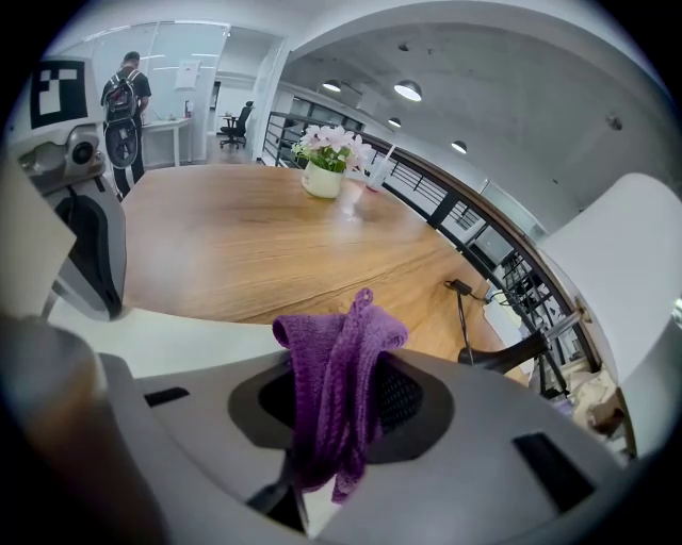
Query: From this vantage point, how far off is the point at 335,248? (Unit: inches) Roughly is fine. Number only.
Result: 12
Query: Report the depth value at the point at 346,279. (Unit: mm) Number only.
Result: 255
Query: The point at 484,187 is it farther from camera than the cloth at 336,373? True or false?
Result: True.
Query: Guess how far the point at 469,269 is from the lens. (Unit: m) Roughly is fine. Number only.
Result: 0.50
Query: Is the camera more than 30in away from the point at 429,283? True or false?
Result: False.
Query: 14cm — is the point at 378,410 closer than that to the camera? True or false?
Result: True.
